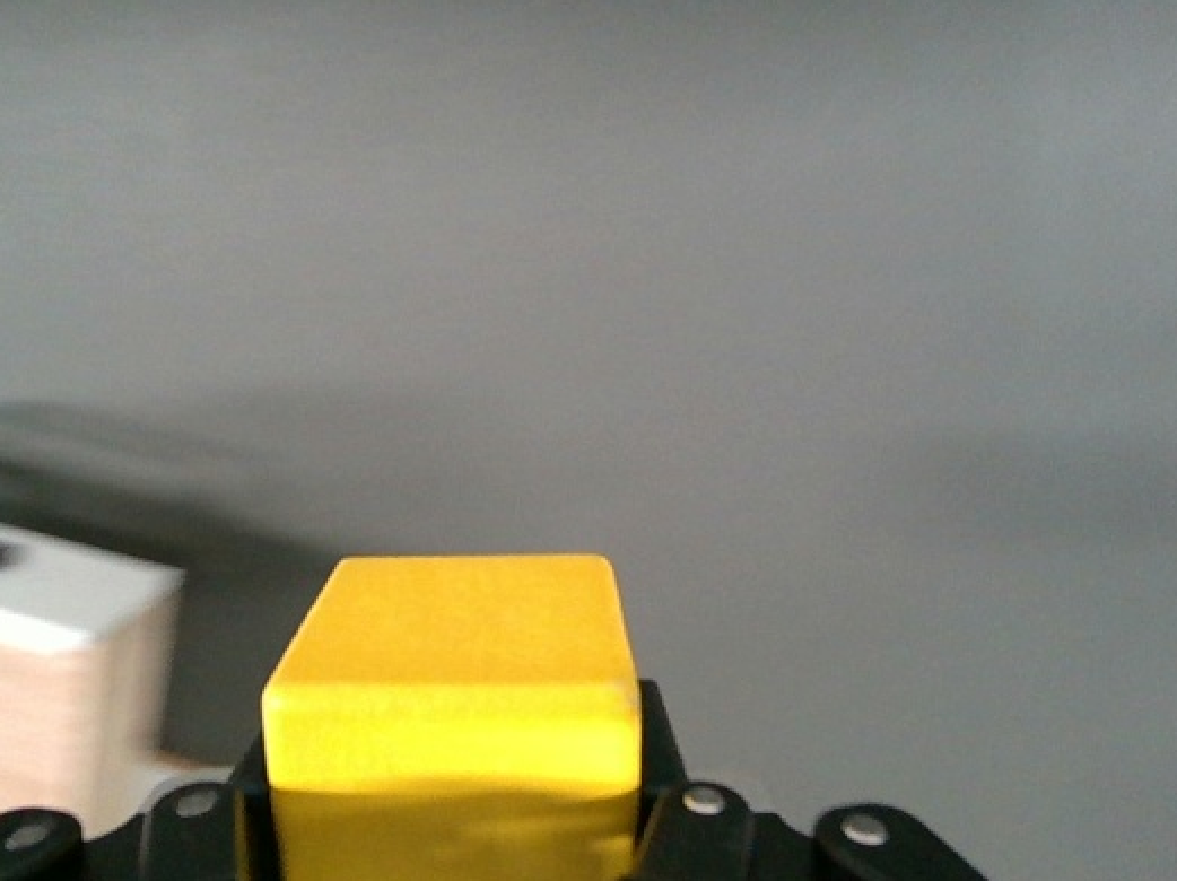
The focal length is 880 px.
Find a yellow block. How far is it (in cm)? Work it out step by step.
Position in the image: (452, 717)
Endpoints: (267, 761), (638, 761)
Size in pixels = 638 - 267 = 371 px
True size: about 4.7 cm
Distance from the camera = focal length * true size / size in pixels = 880 * 4.7 / 371 = 11.1 cm
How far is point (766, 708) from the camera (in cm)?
51.6
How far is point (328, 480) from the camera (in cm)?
50.9
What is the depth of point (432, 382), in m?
0.483
